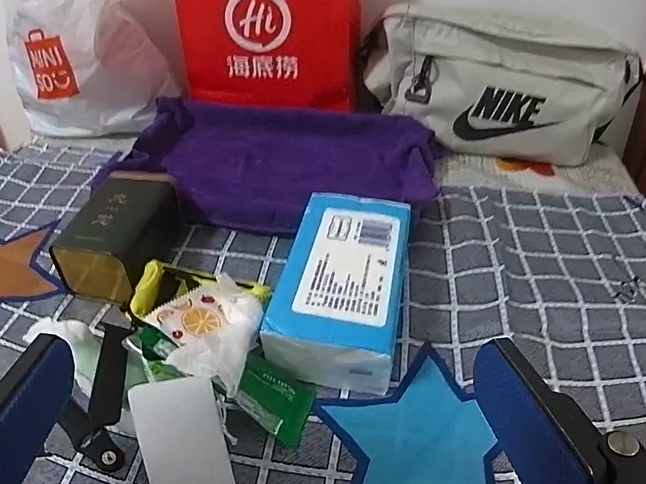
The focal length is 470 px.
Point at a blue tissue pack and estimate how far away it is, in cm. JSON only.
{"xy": [334, 306], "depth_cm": 31.2}
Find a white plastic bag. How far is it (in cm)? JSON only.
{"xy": [88, 68], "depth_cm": 55.4}
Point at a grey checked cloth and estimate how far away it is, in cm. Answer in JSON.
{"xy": [590, 282], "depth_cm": 37.2}
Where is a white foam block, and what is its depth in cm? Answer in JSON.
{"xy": [181, 440], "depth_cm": 24.6}
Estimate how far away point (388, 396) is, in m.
0.31
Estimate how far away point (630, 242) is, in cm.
41.2
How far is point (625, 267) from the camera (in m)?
0.38
